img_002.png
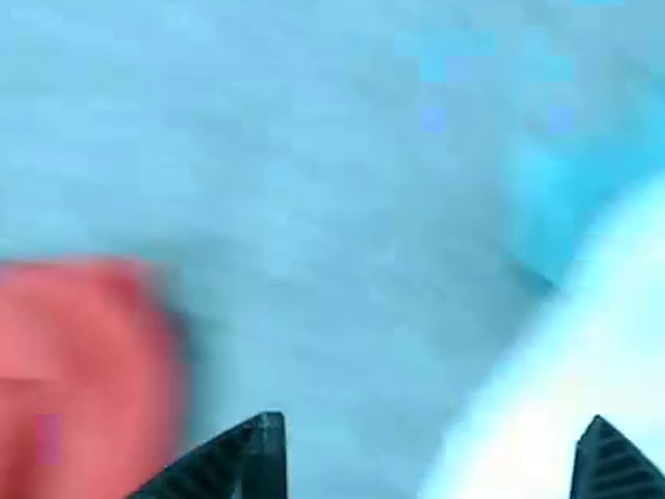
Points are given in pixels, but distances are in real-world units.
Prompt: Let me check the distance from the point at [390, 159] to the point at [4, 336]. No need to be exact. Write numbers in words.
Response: Fourteen centimetres.

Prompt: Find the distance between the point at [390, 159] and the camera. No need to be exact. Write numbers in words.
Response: Twenty-five centimetres.

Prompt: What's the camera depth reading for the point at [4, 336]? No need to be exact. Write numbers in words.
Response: Twenty-four centimetres.

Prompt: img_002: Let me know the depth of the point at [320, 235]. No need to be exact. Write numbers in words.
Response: Twenty-five centimetres.

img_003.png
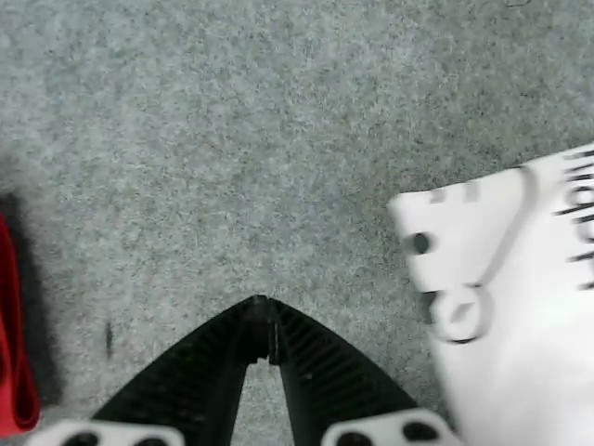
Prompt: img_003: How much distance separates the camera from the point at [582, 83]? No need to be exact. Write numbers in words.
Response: Nineteen centimetres.

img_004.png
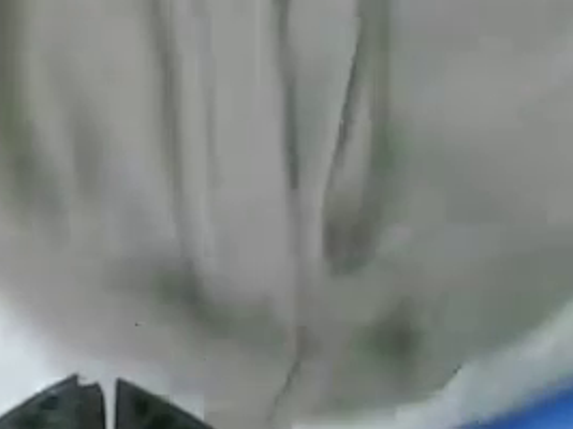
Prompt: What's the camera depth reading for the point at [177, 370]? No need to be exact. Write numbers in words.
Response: Twenty centimetres.

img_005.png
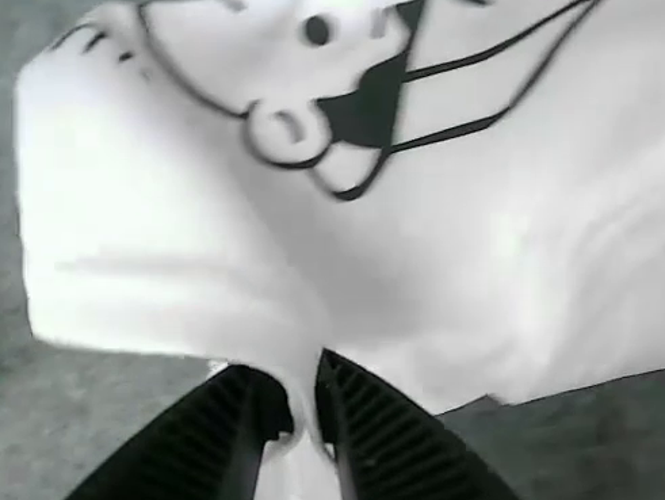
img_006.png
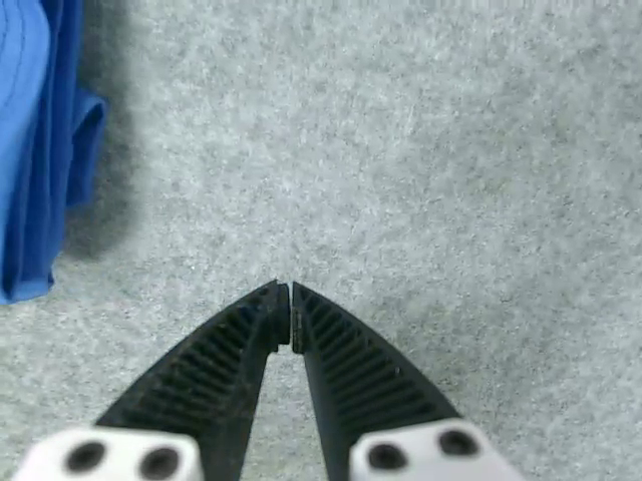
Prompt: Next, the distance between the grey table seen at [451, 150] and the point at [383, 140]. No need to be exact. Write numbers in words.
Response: Three centimetres.

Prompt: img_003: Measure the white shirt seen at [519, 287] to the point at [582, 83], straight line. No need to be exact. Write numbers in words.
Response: Nine centimetres.

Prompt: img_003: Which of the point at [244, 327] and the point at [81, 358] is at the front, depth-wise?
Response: The point at [244, 327].

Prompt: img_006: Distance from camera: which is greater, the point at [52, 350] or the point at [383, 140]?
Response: The point at [52, 350].

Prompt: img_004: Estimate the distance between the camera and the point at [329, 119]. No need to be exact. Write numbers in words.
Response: Nineteen centimetres.

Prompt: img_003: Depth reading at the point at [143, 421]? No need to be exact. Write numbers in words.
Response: Eight centimetres.

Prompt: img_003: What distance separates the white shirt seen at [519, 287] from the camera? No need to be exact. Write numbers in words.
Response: Nineteen centimetres.

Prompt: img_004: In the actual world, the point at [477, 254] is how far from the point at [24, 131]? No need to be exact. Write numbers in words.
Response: Nine centimetres.

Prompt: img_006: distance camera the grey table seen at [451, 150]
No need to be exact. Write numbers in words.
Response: Eighteen centimetres.

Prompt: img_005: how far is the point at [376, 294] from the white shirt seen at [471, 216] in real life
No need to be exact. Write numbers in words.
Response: Four centimetres.

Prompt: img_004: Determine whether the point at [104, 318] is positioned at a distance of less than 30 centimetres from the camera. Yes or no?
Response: Yes.

